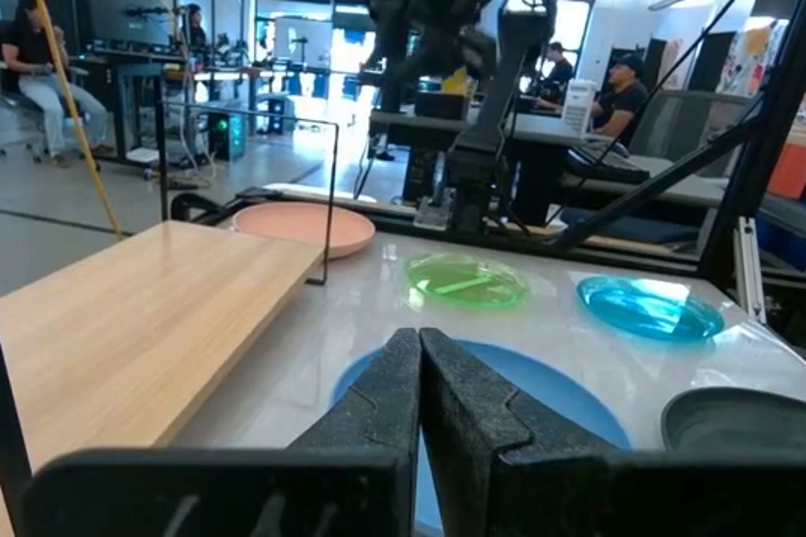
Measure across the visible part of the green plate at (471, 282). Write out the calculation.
Physical size ≈ 15.4 cm
Edges: (406, 269), (529, 293)
Size in the image = sqrt((529 - 406)^2 + (293 - 269)^2) = 125 px
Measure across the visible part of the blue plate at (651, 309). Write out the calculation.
Physical size ≈ 16.5 cm
Edges: (580, 299), (722, 319)
Size in the image = sqrt((722 - 580)^2 + (319 - 299)^2) = 143 px
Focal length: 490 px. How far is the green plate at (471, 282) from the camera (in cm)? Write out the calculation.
Distance from the camera = focal length * physical size / size in the image = 490 * 15.4 / 125 = 60.4 cm
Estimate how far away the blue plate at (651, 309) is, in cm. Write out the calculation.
Distance from the camera = focal length * physical size / size in the image = 490 * 16.5 / 143 = 56.5 cm
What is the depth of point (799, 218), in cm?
210.6
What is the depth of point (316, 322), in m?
0.49
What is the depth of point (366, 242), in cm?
66.3
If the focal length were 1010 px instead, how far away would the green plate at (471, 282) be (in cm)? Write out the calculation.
Distance from the camera = focal length * physical size / size in the image = 1010 * 15.4 / 125 = 124.4 cm
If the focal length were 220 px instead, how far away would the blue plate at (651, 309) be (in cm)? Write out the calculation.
Distance from the camera = focal length * physical size / size in the image = 220 * 16.5 / 143 = 25.4 cm
